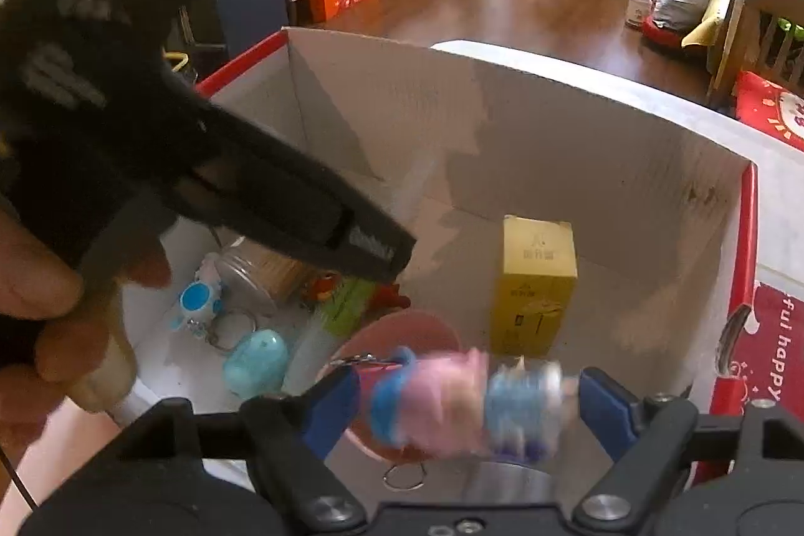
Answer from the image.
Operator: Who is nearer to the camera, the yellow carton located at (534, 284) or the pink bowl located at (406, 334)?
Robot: The yellow carton, I think.
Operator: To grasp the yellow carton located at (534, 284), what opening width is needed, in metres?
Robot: I'd say 0.03 m.
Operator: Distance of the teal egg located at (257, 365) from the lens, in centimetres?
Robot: Its depth is about 21 cm.
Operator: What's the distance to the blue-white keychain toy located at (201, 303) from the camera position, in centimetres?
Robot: Roughly 23 cm.
